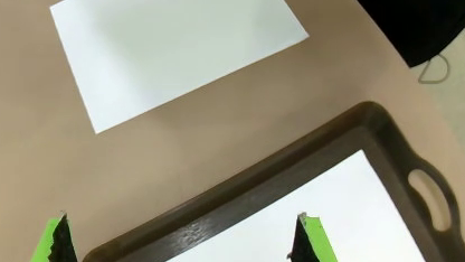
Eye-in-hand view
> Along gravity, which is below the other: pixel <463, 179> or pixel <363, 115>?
Pixel <463, 179>.
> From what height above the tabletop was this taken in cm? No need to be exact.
Approx. 45 cm.
